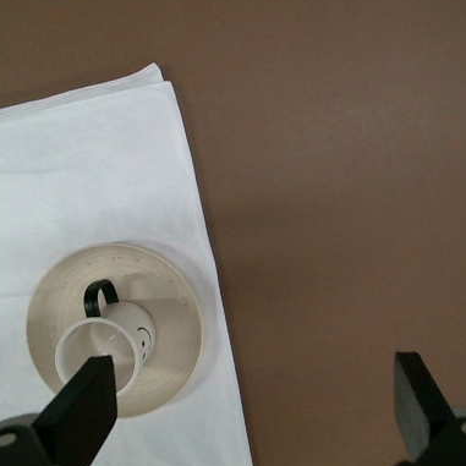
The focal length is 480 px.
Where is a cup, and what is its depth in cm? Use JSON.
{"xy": [103, 335], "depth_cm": 61.5}
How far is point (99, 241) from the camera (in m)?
0.62
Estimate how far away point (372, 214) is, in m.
0.61
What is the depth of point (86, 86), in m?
0.61
